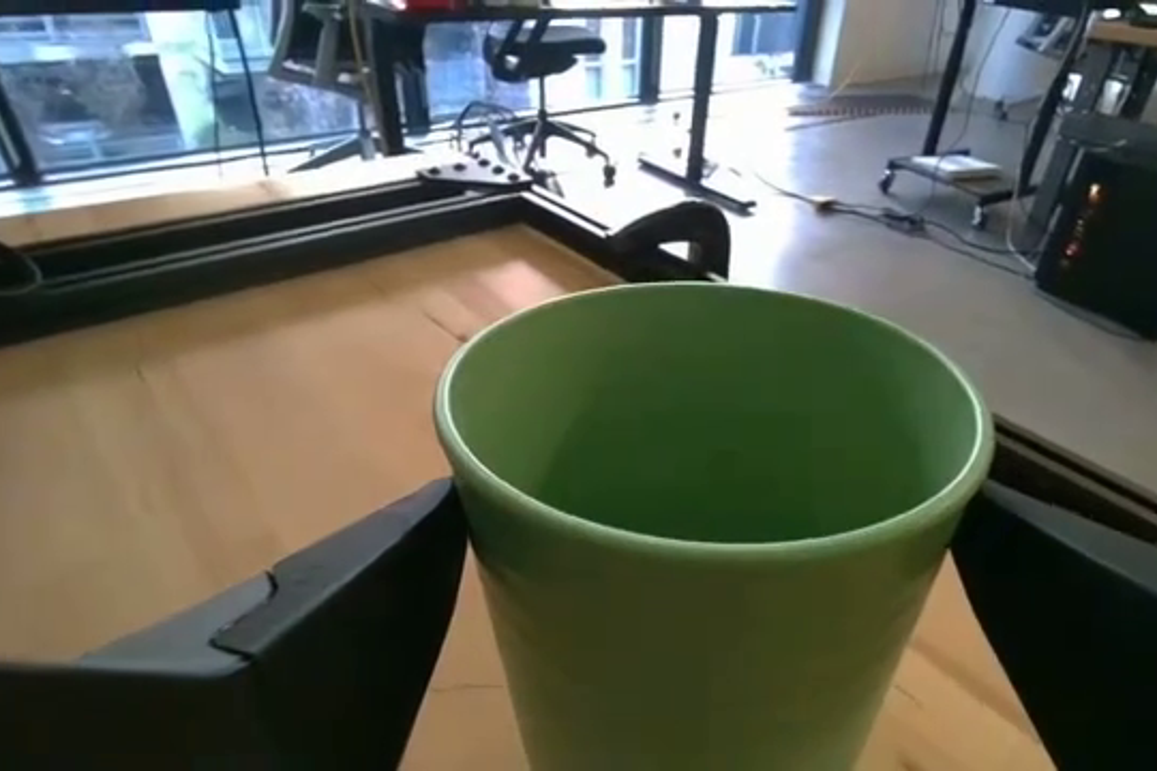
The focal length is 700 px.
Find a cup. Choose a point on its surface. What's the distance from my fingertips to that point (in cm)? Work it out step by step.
Where the fingertips would meet: at (722, 505), depth: about 10.9 cm
Cup: at (710, 493), depth: about 14.9 cm
Ahead = object depth - fingertip depth = 14.9 - 10.9 = 4.0 cm
Right of the fingertips: about 0.1 cm
Down from the fingertips: about 0.4 cm
Straight-line distance = sqrt(ahead^2 + right^2 + down^2) = sqrt(4.0^2 + 0.1^2 + 0.4^2) = 4.0 cm
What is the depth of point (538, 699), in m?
0.101
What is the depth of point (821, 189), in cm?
317.1
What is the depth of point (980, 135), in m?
3.732
